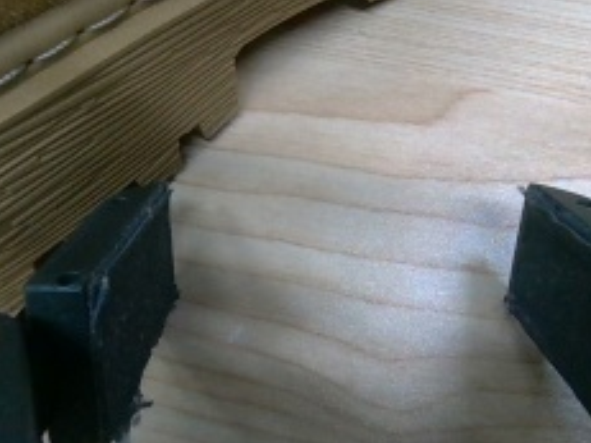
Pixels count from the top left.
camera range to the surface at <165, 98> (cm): 9.9
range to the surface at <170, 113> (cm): 10.3
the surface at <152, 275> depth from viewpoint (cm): 8.1
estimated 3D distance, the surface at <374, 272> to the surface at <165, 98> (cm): 5.1
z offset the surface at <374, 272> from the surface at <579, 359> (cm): 3.2
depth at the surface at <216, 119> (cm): 11.7
